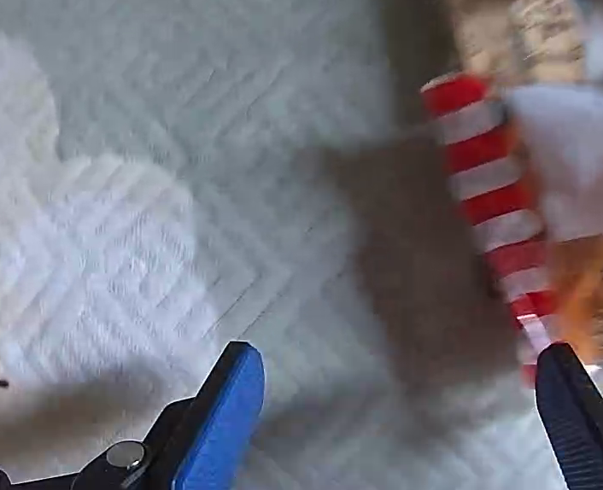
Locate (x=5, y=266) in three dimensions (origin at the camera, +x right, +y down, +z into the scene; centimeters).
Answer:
(-9.9, 0.8, 15.6)

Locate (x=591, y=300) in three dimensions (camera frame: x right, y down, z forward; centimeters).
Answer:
(7.8, 1.6, 12.7)

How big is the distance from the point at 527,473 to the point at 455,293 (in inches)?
2.68

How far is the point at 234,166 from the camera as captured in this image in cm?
15.9

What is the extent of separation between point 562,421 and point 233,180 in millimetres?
112

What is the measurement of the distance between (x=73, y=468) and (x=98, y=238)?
0.076 metres

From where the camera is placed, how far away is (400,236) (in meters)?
0.157

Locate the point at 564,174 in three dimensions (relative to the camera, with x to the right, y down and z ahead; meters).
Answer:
(0.067, -0.018, 0.123)

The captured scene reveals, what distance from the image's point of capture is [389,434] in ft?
0.504

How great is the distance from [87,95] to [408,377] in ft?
0.449

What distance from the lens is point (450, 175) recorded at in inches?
6.24

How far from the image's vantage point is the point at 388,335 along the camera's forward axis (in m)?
0.155

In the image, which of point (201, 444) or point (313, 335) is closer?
point (201, 444)

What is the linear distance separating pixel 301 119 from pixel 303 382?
0.080 meters

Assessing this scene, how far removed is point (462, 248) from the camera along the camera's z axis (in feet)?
0.516

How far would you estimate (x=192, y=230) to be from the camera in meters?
0.157

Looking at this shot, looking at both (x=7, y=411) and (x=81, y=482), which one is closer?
(x=81, y=482)

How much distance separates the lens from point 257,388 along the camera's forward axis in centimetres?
11.9

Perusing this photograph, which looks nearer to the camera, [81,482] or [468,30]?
[81,482]

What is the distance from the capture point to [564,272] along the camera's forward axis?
12.8cm

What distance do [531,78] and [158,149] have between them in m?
0.117
